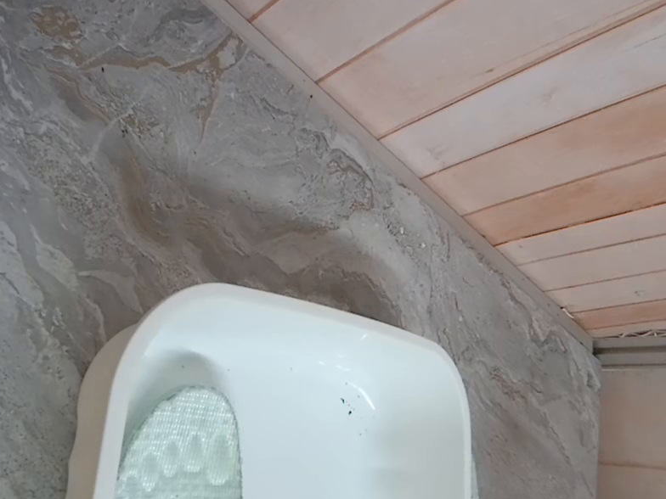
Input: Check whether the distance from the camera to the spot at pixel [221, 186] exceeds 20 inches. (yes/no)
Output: no
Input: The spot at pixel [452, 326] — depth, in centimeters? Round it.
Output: 49 centimeters
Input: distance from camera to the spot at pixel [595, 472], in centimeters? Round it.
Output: 67 centimeters
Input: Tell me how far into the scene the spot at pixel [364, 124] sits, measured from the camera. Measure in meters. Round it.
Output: 0.47 meters
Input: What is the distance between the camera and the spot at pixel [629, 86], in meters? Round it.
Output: 0.41 meters
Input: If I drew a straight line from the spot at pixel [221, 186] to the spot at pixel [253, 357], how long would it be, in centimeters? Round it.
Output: 10 centimeters
